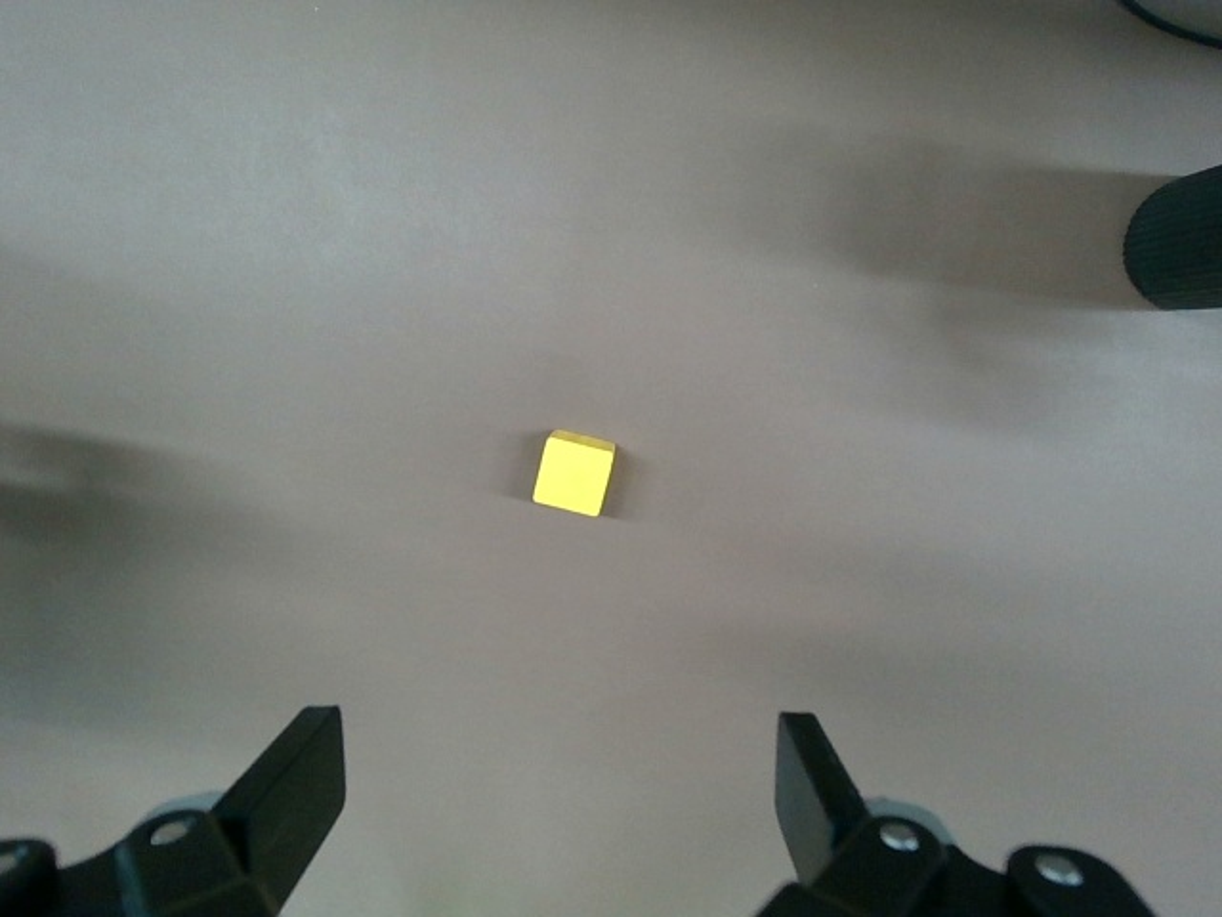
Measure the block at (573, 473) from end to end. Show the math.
Real size ≈ 5.4 cm
Edges: (565, 509), (583, 437)
Size in the image = sqrt((583 - 565)^2 + (509 - 437)^2) = 74 px
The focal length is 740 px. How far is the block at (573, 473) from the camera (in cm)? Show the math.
Distance = focal length * real size / size in the image = 740 * 5.4 / 74 = 54.0 cm
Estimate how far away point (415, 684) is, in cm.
62.2
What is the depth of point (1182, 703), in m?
0.600
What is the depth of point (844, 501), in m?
0.582
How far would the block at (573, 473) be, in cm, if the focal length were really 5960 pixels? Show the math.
Distance = focal length * real size / size in the image = 5960 * 5.4 / 74 = 434.9 cm
